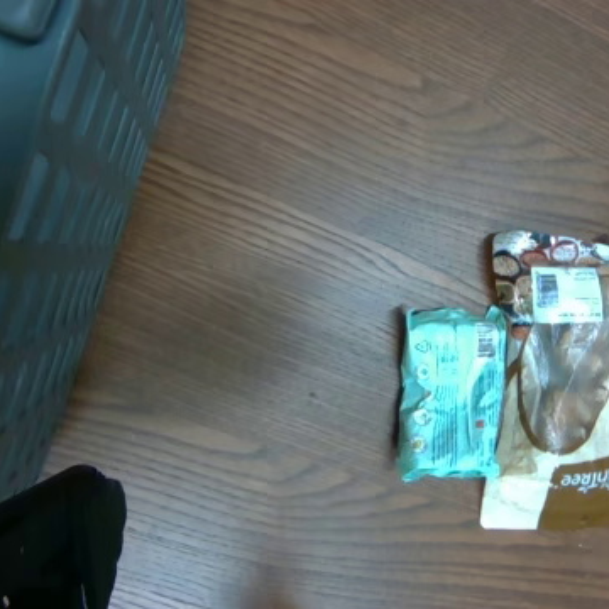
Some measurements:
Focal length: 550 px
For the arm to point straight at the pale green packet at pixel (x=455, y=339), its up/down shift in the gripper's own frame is 11.6 centimetres down.
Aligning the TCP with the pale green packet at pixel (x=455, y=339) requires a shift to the right.
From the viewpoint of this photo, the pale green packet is 38.1 centimetres away.
